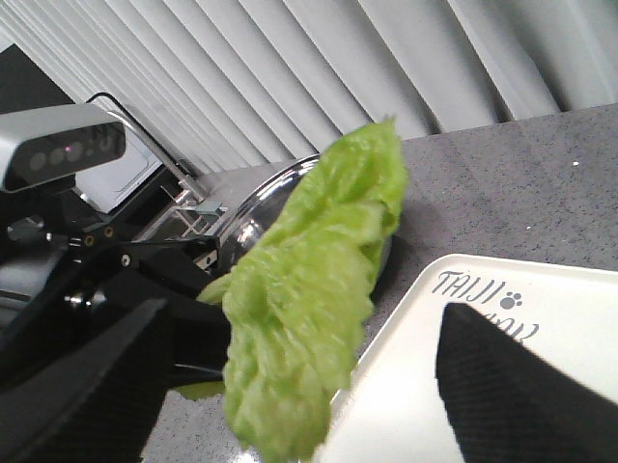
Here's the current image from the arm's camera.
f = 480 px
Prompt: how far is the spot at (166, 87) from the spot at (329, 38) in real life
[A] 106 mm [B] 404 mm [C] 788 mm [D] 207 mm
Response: C

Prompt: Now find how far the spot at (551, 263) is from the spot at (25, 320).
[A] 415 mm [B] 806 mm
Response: A

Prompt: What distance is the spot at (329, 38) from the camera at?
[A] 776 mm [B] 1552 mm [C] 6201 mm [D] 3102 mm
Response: A

